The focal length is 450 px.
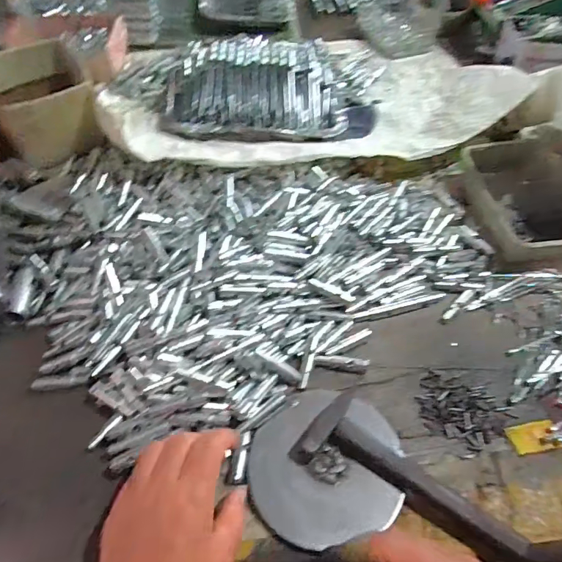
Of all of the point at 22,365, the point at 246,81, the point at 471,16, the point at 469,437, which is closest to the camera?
the point at 469,437

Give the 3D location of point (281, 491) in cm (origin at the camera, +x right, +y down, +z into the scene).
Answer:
(0.0, 16.7, 35.5)

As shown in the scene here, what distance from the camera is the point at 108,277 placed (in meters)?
0.473

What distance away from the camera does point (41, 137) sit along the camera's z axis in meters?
0.599

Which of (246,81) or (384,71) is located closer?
(246,81)

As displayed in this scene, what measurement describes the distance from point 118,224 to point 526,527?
0.494 m

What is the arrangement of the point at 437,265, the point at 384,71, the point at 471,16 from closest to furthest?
the point at 437,265
the point at 384,71
the point at 471,16

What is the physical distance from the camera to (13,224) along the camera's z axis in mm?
563

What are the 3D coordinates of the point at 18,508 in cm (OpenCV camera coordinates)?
(-21.0, 18.2, 35.9)

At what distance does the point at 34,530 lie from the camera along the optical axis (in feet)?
1.144

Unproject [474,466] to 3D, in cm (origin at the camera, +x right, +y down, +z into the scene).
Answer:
(16.4, 15.7, 38.0)

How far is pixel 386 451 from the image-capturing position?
37.5 cm

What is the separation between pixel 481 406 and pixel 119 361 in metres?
0.345

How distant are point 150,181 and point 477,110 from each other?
0.455 meters

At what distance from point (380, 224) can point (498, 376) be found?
8.19 inches

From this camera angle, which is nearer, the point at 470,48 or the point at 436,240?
the point at 436,240

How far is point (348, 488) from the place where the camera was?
36.1 cm

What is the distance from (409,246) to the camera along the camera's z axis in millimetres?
521

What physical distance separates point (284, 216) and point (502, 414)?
0.302 m

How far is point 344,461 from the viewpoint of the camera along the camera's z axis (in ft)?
1.221

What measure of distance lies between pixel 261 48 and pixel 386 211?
0.336m

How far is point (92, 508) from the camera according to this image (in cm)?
36.6

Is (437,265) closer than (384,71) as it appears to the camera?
Yes
